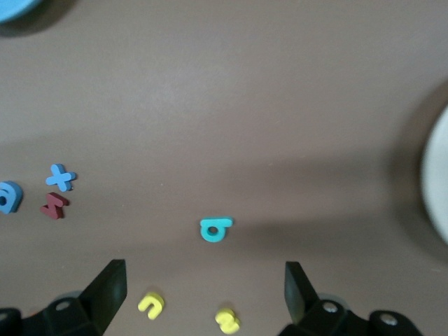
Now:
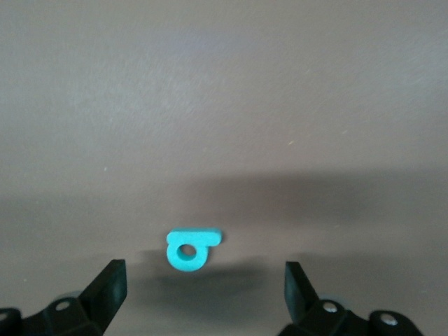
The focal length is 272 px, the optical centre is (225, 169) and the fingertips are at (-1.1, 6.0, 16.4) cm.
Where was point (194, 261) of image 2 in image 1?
[217, 236]
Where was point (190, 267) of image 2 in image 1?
[215, 240]
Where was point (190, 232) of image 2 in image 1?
[214, 219]
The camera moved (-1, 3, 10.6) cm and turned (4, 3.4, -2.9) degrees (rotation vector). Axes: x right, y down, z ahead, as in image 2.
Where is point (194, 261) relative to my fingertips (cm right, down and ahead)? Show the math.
Match in image 1: (217, 236)
Lens distortion: small
With the camera's turn undone = (217, 236) rotated by (-4, -3.4, 2.9) degrees = (197, 256)
Disparity in y = 256 − 261 = -5 px, too small to triangulate
Depth ≈ 16.1 cm
Right of the camera = (x − centre x) × depth / focal length = (194 − 225) × 16.1 / 272 = -1.8 cm
Down from the camera = (y − centre y) × depth / focal length = (261 − 169) × 16.1 / 272 = 5.4 cm
From the fingertips = (right, down, depth) − fingertips = (-1.8, 5.4, 16.1) − (-1.1, 6.0, 16.4) = (-0.7, -0.6, -0.3) cm
Between the fingers? yes
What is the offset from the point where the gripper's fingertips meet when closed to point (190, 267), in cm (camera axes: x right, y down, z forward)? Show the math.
Match in image 1: (215, 240)
Lens distortion: small
With the camera's turn undone = (215, 240) rotated by (-4, -3.4, 2.9) degrees = (194, 260)
Disparity in y = 260 − 267 = -7 px, too small to triangulate
Depth ≈ 16.2 cm
Right of the camera = (x − centre x) × depth / focal length = (190 − 225) × 16.2 / 272 = -2.1 cm
Down from the camera = (y − centre y) × depth / focal length = (267 − 169) × 16.2 / 272 = 5.8 cm
From the fingertips = (right, down, depth) − fingertips = (-2.1, 5.8, 16.2) − (-1.1, 6.0, 16.4) = (-1.0, -0.2, -0.2) cm
Between the fingers? yes
